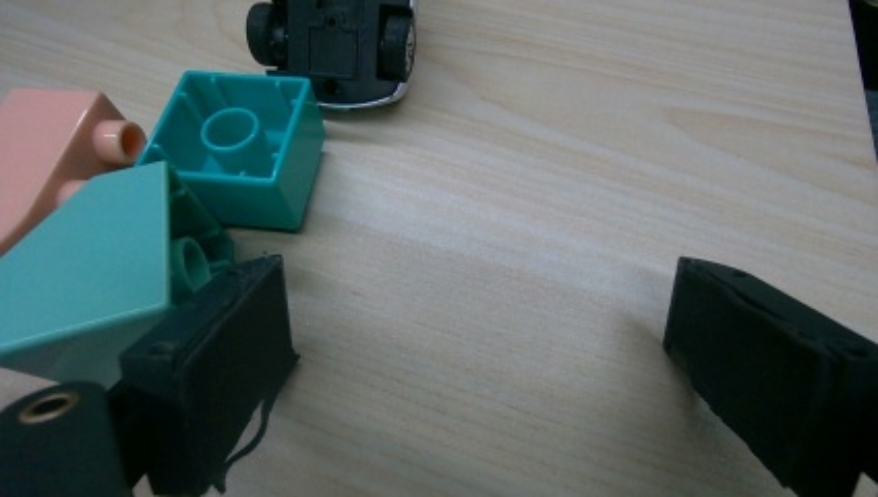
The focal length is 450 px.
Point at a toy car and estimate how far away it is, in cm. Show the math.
Position in the image: (334, 46)
Edges: (251, 54), (415, 54)
Span in the image = 415 - 251 = 164 px
True span ≈ 4.5 cm
Distance = focal length × true span / span in the image = 450 × 4.5 / 164 = 12.3 cm
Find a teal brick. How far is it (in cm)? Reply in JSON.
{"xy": [90, 276], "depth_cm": 7.4}
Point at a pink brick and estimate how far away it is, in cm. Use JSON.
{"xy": [46, 145], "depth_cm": 8.8}
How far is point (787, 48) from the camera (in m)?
0.148
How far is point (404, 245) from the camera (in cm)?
11.3
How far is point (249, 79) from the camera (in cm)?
10.9
